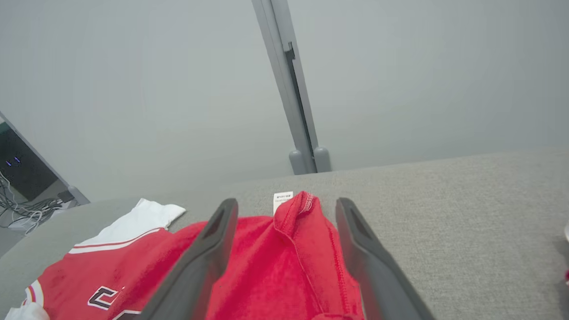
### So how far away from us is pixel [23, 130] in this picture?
32.7 inches

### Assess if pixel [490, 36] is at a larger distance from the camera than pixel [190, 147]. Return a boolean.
False

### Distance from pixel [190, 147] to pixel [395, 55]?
22.9 inches

